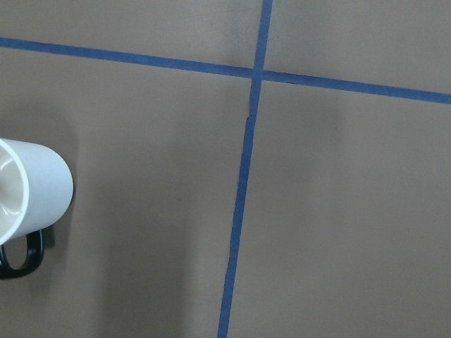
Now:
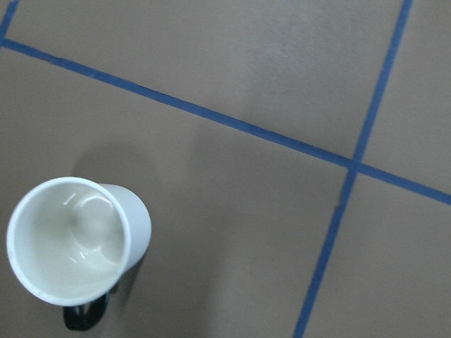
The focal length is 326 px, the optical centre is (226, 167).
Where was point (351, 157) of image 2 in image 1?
[253, 67]
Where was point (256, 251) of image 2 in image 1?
[180, 176]
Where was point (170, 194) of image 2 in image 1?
[85, 141]
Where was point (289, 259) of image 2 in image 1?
[213, 177]
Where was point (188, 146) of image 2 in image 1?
[91, 89]
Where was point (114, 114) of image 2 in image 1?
[11, 74]
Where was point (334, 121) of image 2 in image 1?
[229, 35]
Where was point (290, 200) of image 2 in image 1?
[202, 121]
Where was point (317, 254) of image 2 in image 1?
[238, 167]
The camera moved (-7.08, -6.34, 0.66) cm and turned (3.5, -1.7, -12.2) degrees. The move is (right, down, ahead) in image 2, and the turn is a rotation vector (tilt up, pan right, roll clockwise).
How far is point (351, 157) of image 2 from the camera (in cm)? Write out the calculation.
In image 1: (253, 67)
Lens distortion: small
Corrected for the turn = (253, 67) rotated by (-3.5, 1.7, 12.2) degrees = (280, 97)
Disparity in x = 280 - 351 = -71 px
Pixels from centre = 280 - 226 = 54 px
Depth = (focal length * move right - pixels from centre * move ahead) / disparity = (326 * (-7.08) - 54 * 0.66) / (-71) = (-2308.08 - 35.64) / (-71) = -2343.72 / (-71) = 33.0 cm
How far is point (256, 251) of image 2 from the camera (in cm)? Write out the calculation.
In image 1: (180, 176)
Lens distortion: small
Corrected for the turn = (180, 176) rotated by (-3.5, 1.7, 12.2) degrees = (187, 187)
Disparity in x = 187 - 256 = -69 px
Pixels from centre = 187 - 226 = -39 px
Depth = (focal length * move right - pixels from centre * move ahead) / disparity = (326 * (-7.08) - (-39) * 0.66) / (-69) = (-2308.08 - (-25.74)) / (-69) = -2282.34 / (-69) = 33.1 cm
